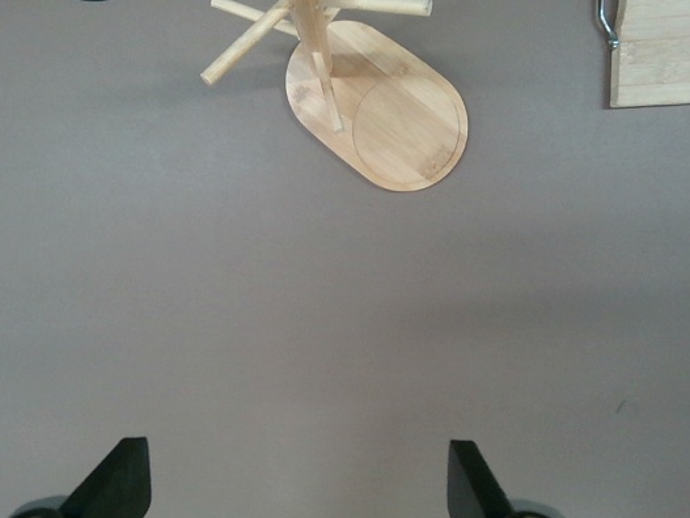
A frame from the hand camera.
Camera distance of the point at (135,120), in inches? 23.0 inches
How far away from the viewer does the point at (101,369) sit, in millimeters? 626 millimeters
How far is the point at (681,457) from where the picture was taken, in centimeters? 64.1 centimeters
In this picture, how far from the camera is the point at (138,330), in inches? 24.4 inches
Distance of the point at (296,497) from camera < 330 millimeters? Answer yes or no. no
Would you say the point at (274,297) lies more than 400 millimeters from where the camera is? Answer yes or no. yes
